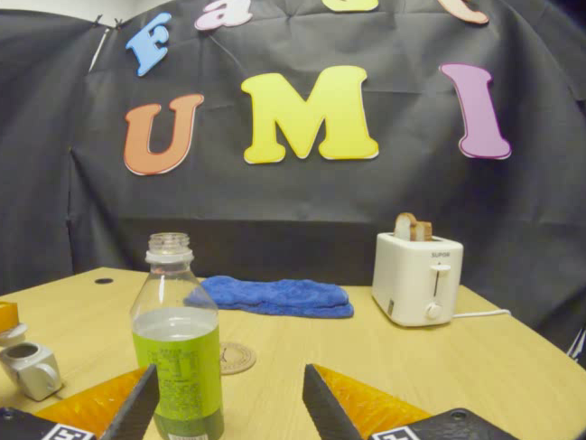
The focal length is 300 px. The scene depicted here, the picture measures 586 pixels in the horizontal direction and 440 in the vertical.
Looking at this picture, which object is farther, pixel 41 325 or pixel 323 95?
pixel 323 95

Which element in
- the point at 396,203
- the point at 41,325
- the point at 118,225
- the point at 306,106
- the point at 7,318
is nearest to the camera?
the point at 7,318

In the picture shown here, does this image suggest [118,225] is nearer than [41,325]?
No

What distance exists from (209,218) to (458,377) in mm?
720

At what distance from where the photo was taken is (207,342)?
15.9 centimetres

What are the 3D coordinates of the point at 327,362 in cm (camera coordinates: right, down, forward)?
(5.5, 21.5, 34.7)

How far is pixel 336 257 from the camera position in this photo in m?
0.708

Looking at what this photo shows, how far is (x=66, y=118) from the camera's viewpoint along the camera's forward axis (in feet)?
3.206

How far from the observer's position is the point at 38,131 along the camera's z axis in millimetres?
846

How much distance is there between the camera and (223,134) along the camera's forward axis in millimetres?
812

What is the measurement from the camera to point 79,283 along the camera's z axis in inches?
25.90

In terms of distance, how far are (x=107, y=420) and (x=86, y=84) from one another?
1671 mm

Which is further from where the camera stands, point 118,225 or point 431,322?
point 118,225

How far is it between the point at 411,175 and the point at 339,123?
9.26 inches

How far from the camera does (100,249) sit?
91.6cm

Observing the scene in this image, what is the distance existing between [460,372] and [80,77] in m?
1.857

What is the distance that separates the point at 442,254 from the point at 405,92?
1.654 feet

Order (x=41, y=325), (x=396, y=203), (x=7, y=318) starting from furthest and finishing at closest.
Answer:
(x=396, y=203)
(x=41, y=325)
(x=7, y=318)

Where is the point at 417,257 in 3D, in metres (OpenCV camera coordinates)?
(0.203, 0.062, 0.435)

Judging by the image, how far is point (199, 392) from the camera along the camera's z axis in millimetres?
152

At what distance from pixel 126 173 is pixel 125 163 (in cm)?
4.7

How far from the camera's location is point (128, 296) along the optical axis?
22.50 inches

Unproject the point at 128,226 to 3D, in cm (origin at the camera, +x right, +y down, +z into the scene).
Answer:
(-55.3, 1.7, 86.7)
